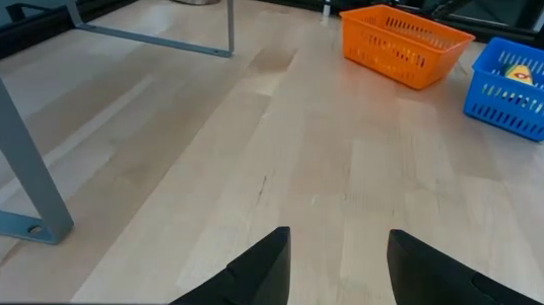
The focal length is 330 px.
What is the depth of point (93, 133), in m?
0.285
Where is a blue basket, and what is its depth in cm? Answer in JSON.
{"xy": [528, 109], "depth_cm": 33.8}
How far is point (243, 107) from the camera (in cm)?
34.3
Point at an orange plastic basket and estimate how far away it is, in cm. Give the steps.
Pixel: (406, 46)
Opposite edges: (343, 27), (452, 65)
Apparent span = sqrt((452 - 343)^2 + (65 - 27)^2) = 115 px
Actual span: about 15.3 cm
Depth = focal length * actual span / apparent span = 330 * 15.3 / 115 = 43.9 cm
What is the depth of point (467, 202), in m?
0.271
